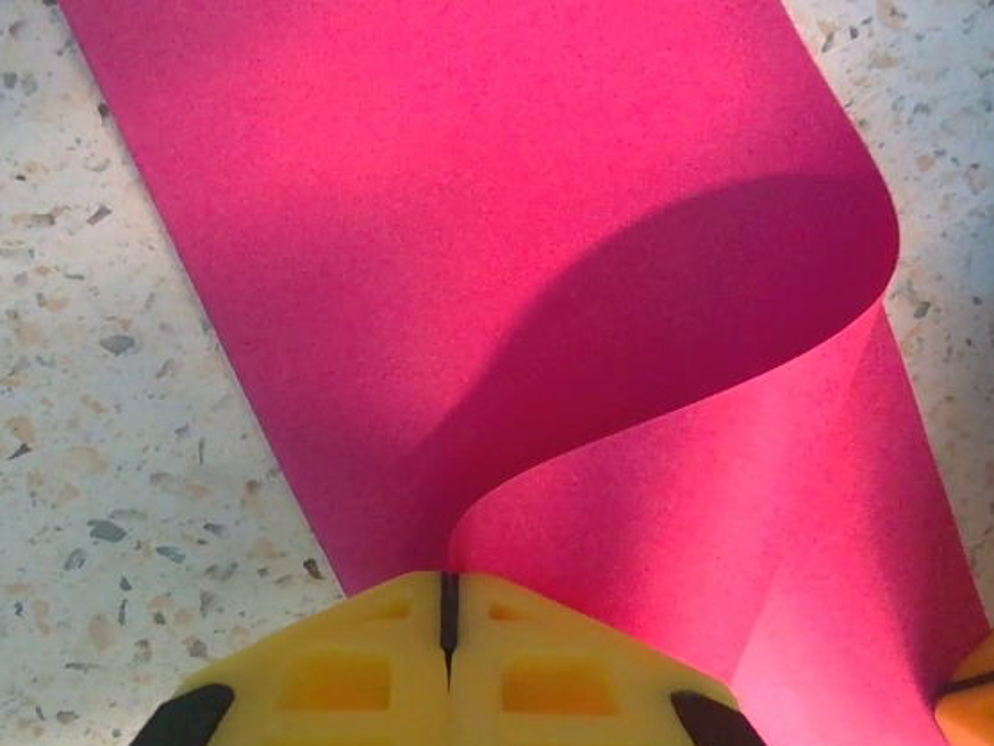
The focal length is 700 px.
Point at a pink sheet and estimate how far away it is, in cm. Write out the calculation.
Pixel: (527, 213)
Edges: (280, 460), (877, 174)
Span in pixels = sqrt((877 - 280)^2 + (460 - 174)^2) = 662 px
True span ≈ 10.1 cm
Distance from the camera = focal length * true span / span in pixels = 700 * 10.1 / 662 = 10.7 cm
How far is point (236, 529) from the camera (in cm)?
10.0
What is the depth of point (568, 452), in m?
0.102
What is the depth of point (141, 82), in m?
0.092
